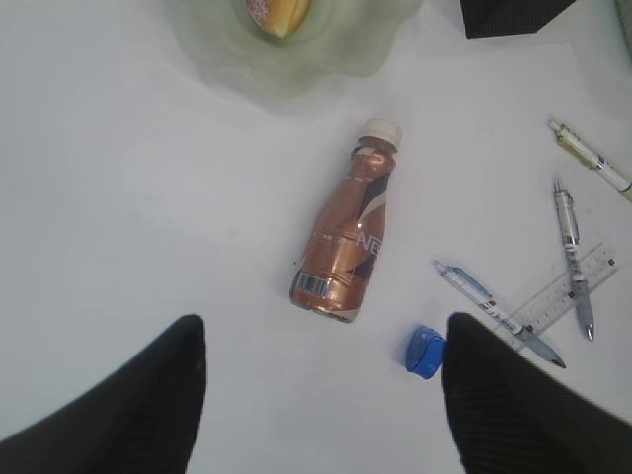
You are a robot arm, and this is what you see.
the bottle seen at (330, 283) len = 16.2 centimetres
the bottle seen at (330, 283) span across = 5.1 centimetres
